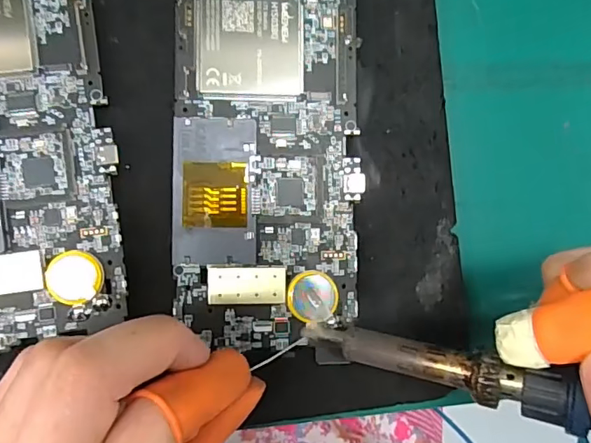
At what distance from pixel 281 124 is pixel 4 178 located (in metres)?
0.106

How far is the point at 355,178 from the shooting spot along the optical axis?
20.1cm

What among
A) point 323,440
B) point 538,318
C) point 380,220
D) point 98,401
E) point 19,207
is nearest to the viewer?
point 98,401

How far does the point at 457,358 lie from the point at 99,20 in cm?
18.2

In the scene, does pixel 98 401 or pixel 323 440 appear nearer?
pixel 98 401

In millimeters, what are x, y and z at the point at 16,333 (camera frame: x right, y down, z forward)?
(-104, 42, 182)

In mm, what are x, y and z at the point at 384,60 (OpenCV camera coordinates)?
(38, -68, 211)

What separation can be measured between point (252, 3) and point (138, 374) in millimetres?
144

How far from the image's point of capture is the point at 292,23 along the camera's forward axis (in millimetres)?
197

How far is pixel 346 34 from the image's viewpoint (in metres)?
0.202

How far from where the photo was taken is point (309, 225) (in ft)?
0.650

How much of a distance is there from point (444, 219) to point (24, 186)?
0.551 ft

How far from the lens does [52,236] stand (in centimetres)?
18.5

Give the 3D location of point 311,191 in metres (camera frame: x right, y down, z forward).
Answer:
(0.007, -0.012, 0.199)

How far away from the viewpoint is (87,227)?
18.7 centimetres

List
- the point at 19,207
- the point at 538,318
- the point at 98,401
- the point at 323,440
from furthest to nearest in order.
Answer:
1. the point at 323,440
2. the point at 19,207
3. the point at 538,318
4. the point at 98,401

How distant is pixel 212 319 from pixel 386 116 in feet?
0.361

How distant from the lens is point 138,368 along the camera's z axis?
0.130 m

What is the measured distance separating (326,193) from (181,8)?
3.63 inches

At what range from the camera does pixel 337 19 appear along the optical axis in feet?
0.660

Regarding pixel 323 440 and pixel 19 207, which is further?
pixel 323 440

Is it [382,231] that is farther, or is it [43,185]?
[382,231]

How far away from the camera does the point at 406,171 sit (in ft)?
0.694
